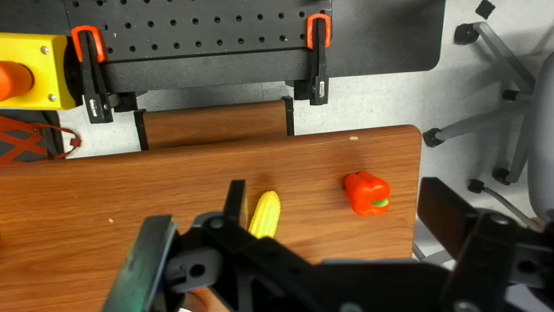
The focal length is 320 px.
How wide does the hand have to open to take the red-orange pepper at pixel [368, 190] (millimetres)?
52 millimetres
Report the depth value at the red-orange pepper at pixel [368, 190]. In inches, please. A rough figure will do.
15 inches
